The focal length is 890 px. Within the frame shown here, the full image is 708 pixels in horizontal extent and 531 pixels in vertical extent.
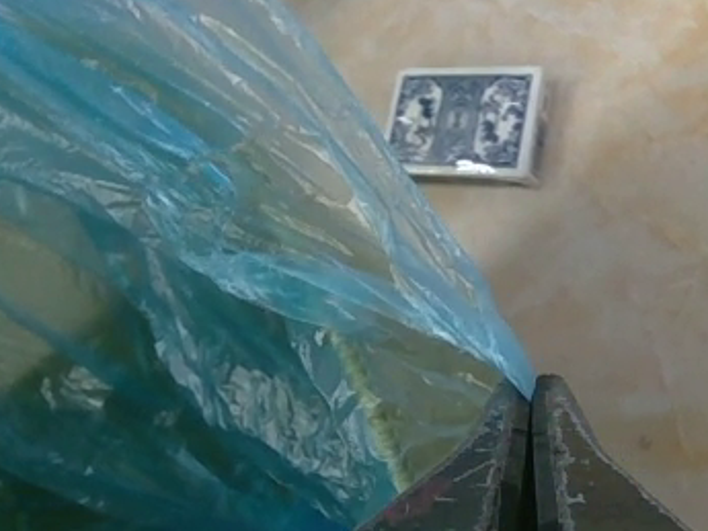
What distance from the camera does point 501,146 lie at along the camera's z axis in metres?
0.473

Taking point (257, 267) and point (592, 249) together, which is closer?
point (257, 267)

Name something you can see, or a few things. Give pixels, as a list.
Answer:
- film (138, 226)

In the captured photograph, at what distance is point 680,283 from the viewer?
42.1 cm

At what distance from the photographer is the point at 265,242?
19.5cm

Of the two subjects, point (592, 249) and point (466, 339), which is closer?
point (466, 339)

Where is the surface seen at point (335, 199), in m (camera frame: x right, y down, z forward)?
(-0.003, -0.014, 0.194)

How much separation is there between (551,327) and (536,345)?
0.012m

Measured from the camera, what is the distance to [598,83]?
18.69 inches

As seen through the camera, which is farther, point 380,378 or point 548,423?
point 380,378

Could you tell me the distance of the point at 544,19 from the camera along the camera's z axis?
0.503m

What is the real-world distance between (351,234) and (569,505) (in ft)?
0.356

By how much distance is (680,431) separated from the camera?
15.83 inches

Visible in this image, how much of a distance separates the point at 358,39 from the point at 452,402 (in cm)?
42.8

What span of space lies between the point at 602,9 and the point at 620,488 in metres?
0.444

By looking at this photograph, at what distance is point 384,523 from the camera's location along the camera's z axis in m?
0.088

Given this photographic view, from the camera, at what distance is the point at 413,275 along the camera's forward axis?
182 millimetres

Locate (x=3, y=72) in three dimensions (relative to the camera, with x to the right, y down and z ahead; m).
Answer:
(-0.079, -0.045, 0.228)
